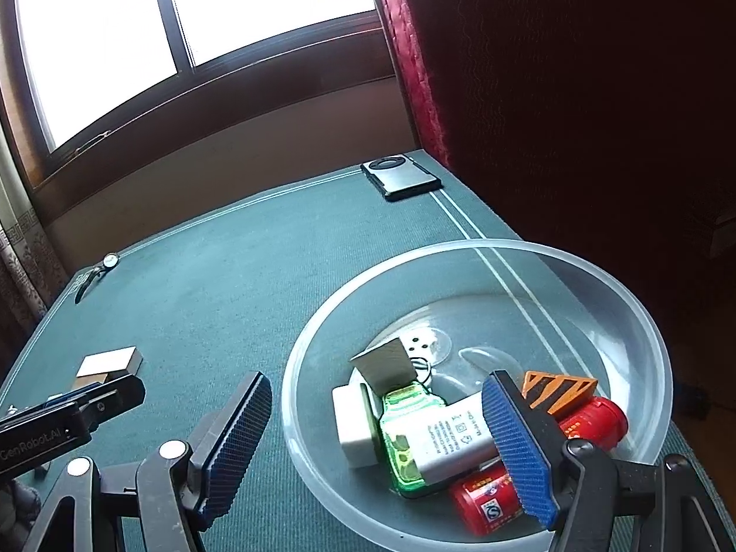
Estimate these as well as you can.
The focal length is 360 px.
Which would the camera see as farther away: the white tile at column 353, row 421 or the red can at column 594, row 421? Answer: The farther one is the white tile.
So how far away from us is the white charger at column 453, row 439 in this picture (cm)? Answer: I'd estimate 14.6 cm.
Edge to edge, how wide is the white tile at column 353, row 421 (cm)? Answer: Looks like 2.1 cm.
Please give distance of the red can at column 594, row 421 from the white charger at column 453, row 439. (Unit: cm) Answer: Around 7.1 cm.
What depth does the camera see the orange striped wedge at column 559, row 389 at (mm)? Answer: About 163 mm.
